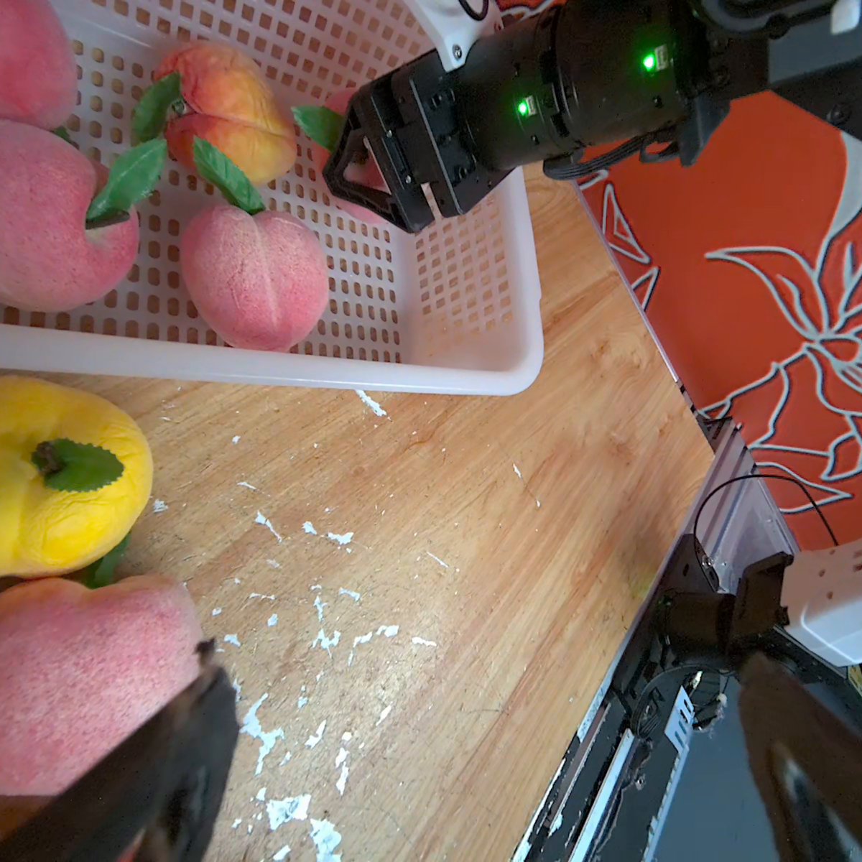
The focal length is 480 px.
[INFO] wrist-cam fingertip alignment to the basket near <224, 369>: Left 97mm; up 18mm
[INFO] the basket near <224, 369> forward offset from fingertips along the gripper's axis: 114mm
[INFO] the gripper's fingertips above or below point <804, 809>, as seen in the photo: Above
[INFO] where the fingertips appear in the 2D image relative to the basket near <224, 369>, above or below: Below
